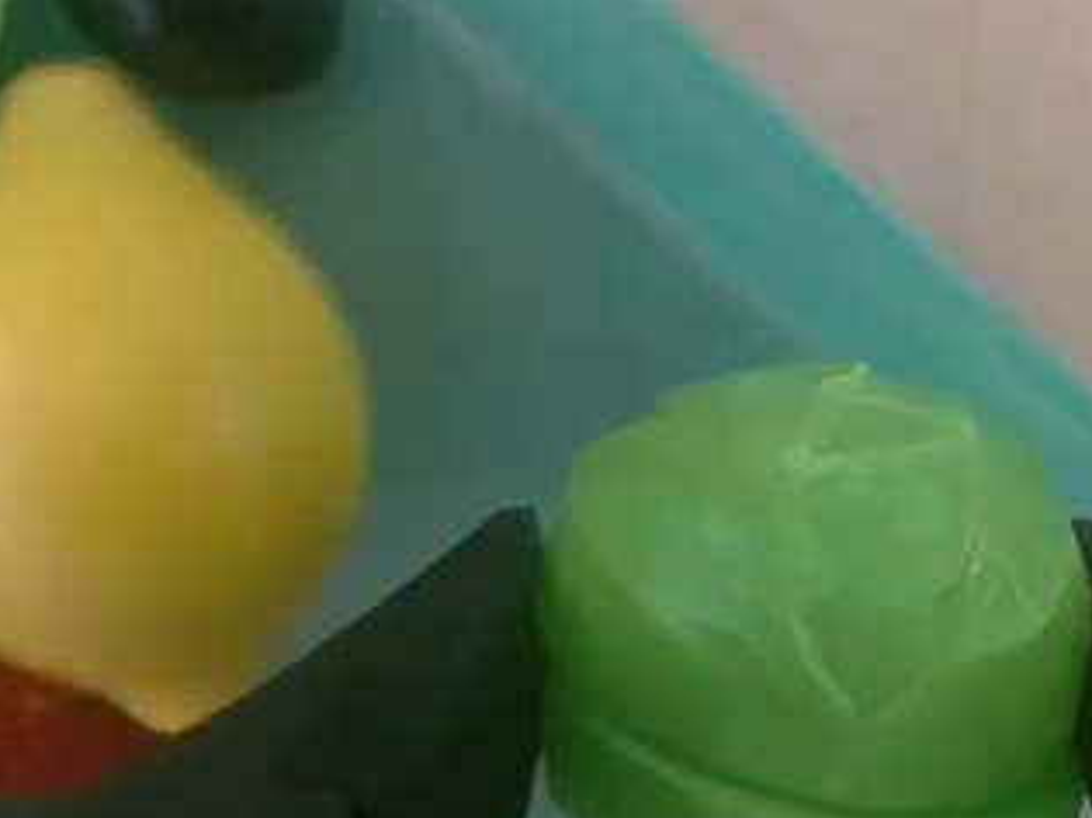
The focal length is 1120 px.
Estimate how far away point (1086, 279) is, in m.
0.146
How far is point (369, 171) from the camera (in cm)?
13.0
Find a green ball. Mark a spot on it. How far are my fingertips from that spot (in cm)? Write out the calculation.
Where the fingertips would meet: at (816, 579), depth ≈ 10.9 cm
Green ball: at (823, 611), depth ≈ 8.2 cm
Forward = object depth − fingertip depth = 8.2 − 10.9 = -2.7 cm
Right of the fingertips ≈ -0.2 cm
Down from the fingertips ≈ -0.2 cm
Total distance = √(forward² + right² + down²) = √((-2.7)² + (-0.2)² + (-0.2)²) = 2.7 cm
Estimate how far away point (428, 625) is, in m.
0.079
